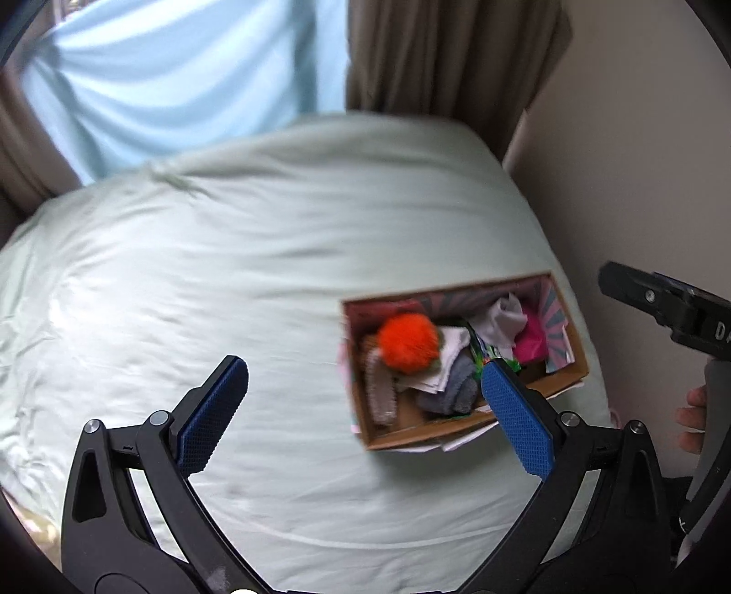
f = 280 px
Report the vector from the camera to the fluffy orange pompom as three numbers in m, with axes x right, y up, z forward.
(0.048, -0.070, 0.312)
